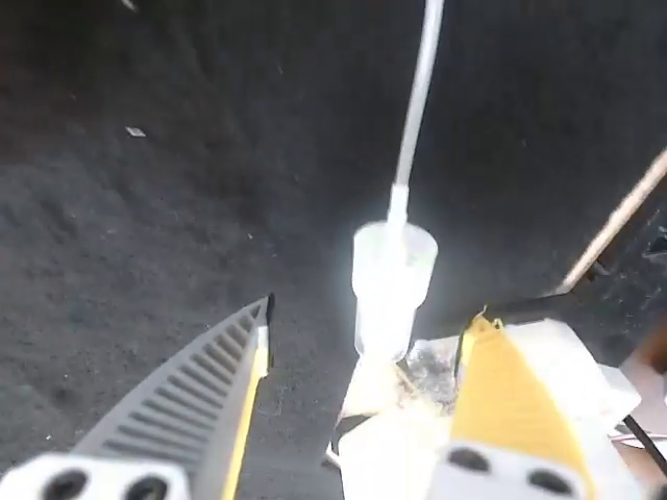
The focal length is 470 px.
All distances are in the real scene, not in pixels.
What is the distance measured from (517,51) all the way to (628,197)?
6.3cm

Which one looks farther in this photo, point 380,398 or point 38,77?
point 380,398

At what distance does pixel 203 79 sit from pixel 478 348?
0.098 meters

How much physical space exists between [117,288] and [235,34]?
88mm

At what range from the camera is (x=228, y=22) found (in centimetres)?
11.8

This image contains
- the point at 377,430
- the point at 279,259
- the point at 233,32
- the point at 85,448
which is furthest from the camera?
the point at 377,430

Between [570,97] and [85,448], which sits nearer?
[85,448]

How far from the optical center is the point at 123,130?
131mm

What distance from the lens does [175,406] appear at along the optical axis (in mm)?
90

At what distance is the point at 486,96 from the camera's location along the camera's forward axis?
0.133 m

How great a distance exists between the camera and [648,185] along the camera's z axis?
0.149 meters

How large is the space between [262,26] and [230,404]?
90mm

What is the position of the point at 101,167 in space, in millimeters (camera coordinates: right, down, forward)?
(-62, -22, 135)

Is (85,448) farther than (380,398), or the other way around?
(380,398)

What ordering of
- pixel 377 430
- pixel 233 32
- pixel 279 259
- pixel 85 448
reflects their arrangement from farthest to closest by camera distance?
pixel 377 430, pixel 279 259, pixel 233 32, pixel 85 448

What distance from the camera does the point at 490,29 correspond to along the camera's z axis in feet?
0.407

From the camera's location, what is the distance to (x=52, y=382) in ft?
0.566

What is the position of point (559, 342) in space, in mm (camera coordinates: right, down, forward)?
(84, 35, 168)

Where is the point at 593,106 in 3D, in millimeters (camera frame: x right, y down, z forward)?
(78, -39, 136)

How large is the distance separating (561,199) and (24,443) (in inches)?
8.54

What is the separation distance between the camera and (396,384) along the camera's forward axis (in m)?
0.189

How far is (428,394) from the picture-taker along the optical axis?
18.6 cm

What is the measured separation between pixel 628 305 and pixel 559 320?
0.025m
